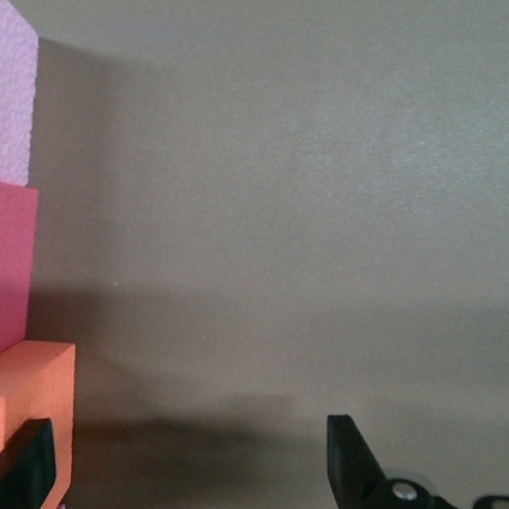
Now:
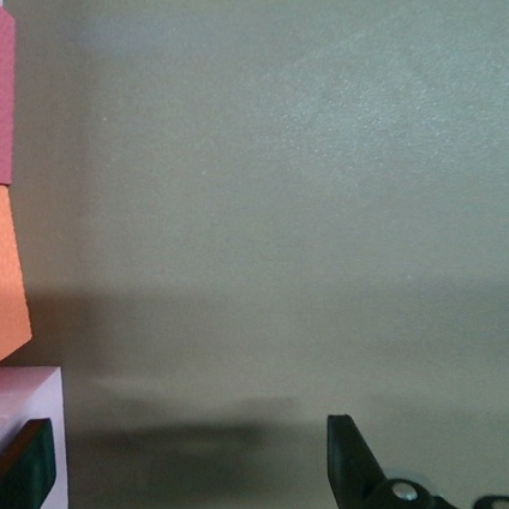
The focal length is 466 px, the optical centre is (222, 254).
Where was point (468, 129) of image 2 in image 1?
[455, 309]
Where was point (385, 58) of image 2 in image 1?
[380, 240]
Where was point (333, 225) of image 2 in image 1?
[323, 390]
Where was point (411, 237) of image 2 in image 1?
[396, 405]
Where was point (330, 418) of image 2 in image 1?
on the gripper
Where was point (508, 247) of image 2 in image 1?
[488, 419]
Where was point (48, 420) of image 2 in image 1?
on the gripper
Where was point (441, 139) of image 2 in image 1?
[428, 317]
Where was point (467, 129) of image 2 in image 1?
[453, 308]
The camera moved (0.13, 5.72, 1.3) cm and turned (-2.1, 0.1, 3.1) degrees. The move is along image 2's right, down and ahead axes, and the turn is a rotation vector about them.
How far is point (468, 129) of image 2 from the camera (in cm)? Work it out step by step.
Same point in image 1: (455, 309)
Lens distortion: small
Corrected for the turn = (455, 309) rotated by (2.1, -0.1, -3.1) degrees = (455, 279)
Disparity in y = 279 - 129 = 150 px
Pixels from centre = 279 - 254 = 25 px
Depth = (focal length · move down - pixels from centre · move ahead) / disparity = (466 · 5.72 - 25 · 1.3) / 150 = (2665.52 - 32.5) / 150 = 2633.02 / 150 = 17.6 cm
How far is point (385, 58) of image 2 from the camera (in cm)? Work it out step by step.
Same point in image 1: (380, 240)
Lens distortion: small
Corrected for the turn = (380, 240) rotated by (2.1, -0.1, -3.1) degrees = (378, 214)
Disparity in y = 214 - 58 = 156 px
Pixels from centre = 214 - 254 = -40 px
Depth = (focal length · move down - pixels from centre · move ahead) / disparity = (466 · 5.72 - (-40) · 1.3) / 156 = (2665.52 - (-52)) / 156 = 2717.52 / 156 = 17.4 cm
